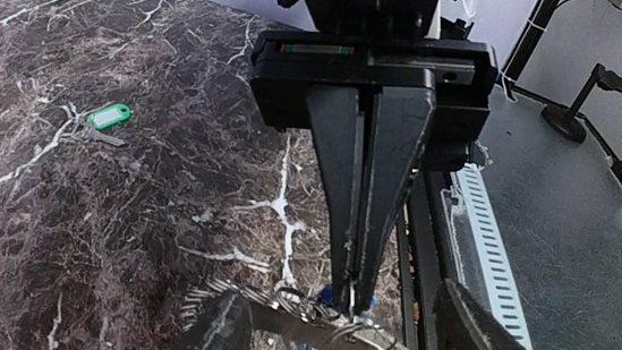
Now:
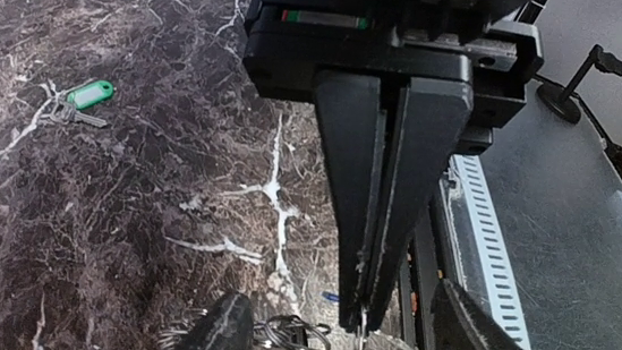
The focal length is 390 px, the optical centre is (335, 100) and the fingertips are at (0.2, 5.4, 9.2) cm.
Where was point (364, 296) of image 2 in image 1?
[354, 273]
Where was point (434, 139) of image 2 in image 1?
[404, 133]
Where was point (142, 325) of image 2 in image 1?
[153, 325]
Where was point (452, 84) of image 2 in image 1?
[417, 90]
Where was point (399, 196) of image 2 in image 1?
[378, 181]
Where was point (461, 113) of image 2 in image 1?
[425, 111]
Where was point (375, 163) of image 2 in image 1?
[356, 155]
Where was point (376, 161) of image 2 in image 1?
[357, 153]
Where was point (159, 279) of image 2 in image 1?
[171, 283]
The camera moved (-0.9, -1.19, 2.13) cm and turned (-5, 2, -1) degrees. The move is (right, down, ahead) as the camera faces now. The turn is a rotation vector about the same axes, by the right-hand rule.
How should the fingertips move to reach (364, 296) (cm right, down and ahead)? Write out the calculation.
Same point in image 1: (354, 273)
Lens distortion: too large to triangulate
Depth ≈ 10.7 cm
Right of the camera ≈ 0.9 cm
Down from the camera ≈ 5.9 cm
Offset = (right, down, depth) − fingertips = (0.9, 5.9, 10.7) − (0.2, 5.4, 9.2) = (0.7, 0.5, 1.5) cm
Would closing now pinch that exact spot? maybe
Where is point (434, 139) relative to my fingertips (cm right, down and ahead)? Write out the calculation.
Same point in image 1: (404, 133)
Lens distortion: small
With the camera's turn undone = (404, 133) rotated by (5, -2, 1) degrees = (390, 100)
Parallax in x = 390 − 434 = -44 px
Pixels from centre = 390 − 335 = 55 px
Depth = (focal length × move right − pixels from centre × move ahead) / parallax = (390 × (-0.9) − 55 × 2.13) / (-44) = (-351 − 117.15) / (-44) = -468.15 / (-44) = 10.6 cm
Right of the camera = (x − centre x) × depth / focal length = (434 − 335) × 10.6 / 390 = 2.7 cm
Down from the camera = (y − centre y) × depth / focal length = (139 − 100) × 10.6 / 390 = 1.1 cm
Offset = (right, down, depth) − fingertips = (2.7, 1.1, 10.6) − (0.2, 5.4, 9.2) = (2.5, -4.3, 1.4) cm
Would closing now pinch that exact spot? no
